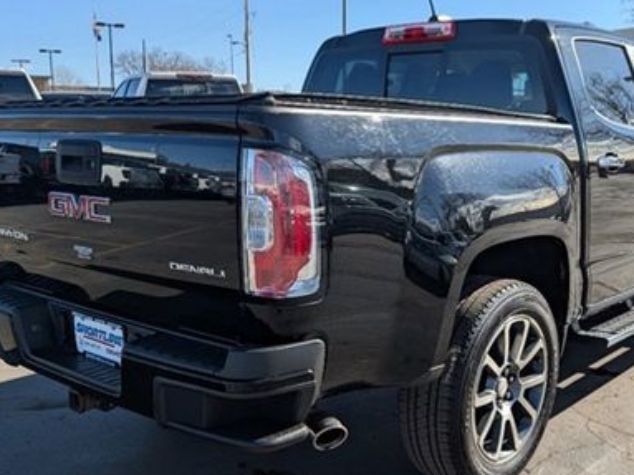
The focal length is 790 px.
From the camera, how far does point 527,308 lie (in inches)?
130

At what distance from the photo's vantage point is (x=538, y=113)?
3803 millimetres

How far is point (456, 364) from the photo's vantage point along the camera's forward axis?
301cm

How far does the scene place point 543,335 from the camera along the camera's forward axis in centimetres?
347

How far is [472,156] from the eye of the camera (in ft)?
9.83

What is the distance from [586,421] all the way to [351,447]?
4.26ft

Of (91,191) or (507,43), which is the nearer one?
(91,191)

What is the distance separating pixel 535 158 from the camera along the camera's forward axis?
131 inches

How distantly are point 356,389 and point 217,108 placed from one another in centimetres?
107

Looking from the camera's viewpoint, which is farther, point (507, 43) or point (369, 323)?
point (507, 43)

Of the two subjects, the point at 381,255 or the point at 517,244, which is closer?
the point at 381,255

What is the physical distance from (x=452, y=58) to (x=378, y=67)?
0.55m

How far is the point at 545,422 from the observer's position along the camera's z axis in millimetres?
3571

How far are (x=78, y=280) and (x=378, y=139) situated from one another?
51.7 inches

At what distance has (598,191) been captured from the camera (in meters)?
3.80

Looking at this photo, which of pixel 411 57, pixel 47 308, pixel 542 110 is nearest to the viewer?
pixel 47 308

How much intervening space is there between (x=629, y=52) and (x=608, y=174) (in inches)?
42.5

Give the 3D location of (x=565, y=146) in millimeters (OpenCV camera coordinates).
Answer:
(1141, -419, 3552)

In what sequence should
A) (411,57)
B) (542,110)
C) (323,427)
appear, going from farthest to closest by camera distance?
(411,57) → (542,110) → (323,427)

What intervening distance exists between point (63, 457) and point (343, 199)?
2136 mm

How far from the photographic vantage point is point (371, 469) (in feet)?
11.8

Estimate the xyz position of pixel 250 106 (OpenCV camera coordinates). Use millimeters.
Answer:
(-198, -396, 2431)

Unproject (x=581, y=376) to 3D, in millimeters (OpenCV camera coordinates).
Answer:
(1657, 869, 4771)
